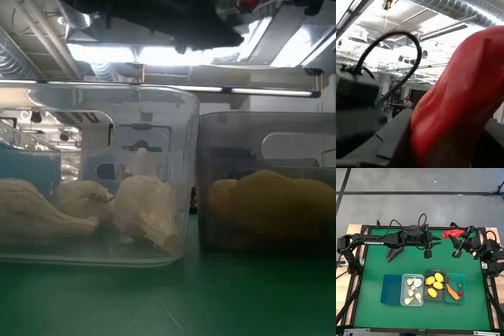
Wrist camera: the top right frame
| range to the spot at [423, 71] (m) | 5.3 |
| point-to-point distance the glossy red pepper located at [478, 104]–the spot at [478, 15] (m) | 3.6 |
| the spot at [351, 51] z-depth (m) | 5.2 |
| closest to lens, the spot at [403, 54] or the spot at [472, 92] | spot at [472, 92] |
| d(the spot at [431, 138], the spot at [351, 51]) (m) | 5.5 |
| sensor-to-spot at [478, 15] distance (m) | 3.4 |
